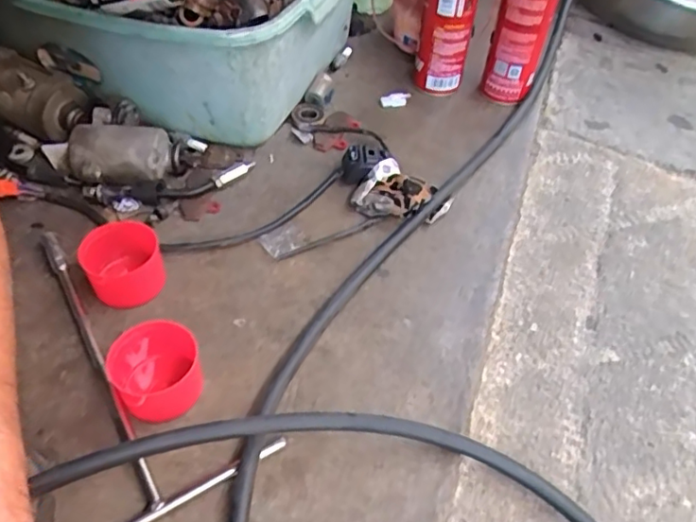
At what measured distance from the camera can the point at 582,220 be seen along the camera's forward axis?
681mm

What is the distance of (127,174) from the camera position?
62.9 cm

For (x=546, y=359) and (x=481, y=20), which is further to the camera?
(x=481, y=20)

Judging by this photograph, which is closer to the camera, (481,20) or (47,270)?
(47,270)

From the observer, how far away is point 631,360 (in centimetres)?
56.4

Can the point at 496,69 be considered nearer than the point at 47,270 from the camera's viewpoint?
No

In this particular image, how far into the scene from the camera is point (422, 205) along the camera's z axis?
25.37 inches

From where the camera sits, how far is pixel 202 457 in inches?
18.19

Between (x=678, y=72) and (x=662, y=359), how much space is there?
0.567m

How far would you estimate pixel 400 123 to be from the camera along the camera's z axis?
76.6 cm

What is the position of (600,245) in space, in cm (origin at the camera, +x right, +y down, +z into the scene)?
(28.7, -1.8, 66.0)

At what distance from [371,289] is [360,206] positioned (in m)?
0.112

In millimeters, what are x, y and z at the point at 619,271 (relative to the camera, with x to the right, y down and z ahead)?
(299, 12, 637)

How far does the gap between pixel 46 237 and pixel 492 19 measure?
686mm

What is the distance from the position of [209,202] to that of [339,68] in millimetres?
309

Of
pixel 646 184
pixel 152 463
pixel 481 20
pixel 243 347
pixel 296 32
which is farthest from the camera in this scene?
pixel 481 20

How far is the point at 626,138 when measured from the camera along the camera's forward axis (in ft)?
2.579

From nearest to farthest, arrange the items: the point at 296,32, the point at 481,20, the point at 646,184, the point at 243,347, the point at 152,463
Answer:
the point at 152,463 < the point at 243,347 < the point at 296,32 < the point at 646,184 < the point at 481,20

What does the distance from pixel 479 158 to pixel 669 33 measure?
1.645 feet

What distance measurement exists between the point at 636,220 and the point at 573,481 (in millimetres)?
350

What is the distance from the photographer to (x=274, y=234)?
24.10 inches

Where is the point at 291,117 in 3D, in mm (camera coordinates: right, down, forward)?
(-70, -179, 742)

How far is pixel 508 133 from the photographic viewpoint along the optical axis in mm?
753
